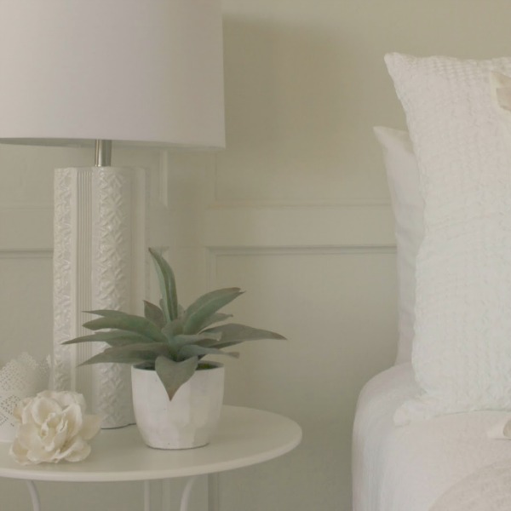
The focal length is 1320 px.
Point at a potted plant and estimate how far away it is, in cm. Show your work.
Pixel: (172, 359)
Edge pixels: (157, 250), (180, 448)
Apparent size = √((180 - 157)² + (448 - 250)²) = 199 px
True size ≈ 28.3 cm
Distance = focal length × true size / apparent size = 1320 × 28.3 / 199 = 187.7 cm
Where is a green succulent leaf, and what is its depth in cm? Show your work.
Pixel: (129, 353)
Edge pixels: (80, 364), (168, 348)
Apparent size = √((168 - 80)² + (364 - 348)²) = 89 px
True size ≈ 12.6 cm
Distance = focal length × true size / apparent size = 1320 × 12.6 / 89 = 186.9 cm
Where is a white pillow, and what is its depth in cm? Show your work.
Pixel: (404, 225)
Edge pixels: (398, 129), (410, 359)
Apparent size = √((410 - 398)² + (359 - 129)²) = 230 px
True size ≈ 37.5 cm
Distance = focal length × true size / apparent size = 1320 × 37.5 / 230 = 215.2 cm
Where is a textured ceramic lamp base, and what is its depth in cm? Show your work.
Pixel: (96, 277)
Edge pixels: (101, 167), (104, 425)
Apparent size = √((104 - 101)² + (425 - 167)²) = 258 px
True size ≈ 39.6 cm
Distance = focal length × true size / apparent size = 1320 × 39.6 / 258 = 202.6 cm
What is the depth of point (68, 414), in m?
1.82
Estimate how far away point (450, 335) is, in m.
1.77
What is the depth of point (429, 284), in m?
1.81
